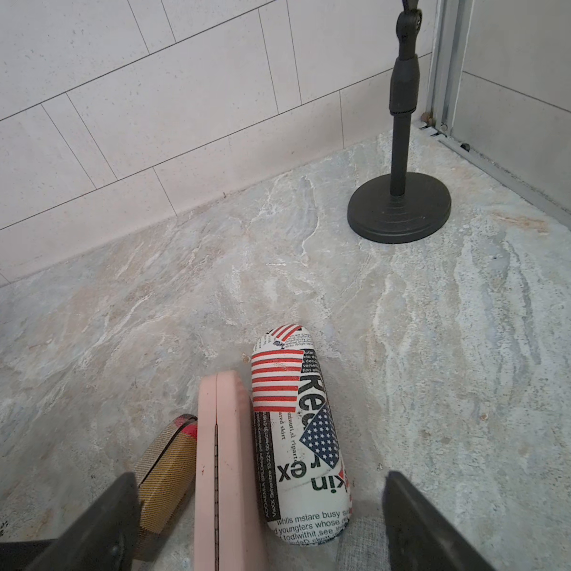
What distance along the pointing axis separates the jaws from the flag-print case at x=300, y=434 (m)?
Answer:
0.104
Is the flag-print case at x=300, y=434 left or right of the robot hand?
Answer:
right
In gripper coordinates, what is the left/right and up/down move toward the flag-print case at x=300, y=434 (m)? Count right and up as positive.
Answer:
[0.030, -0.093]
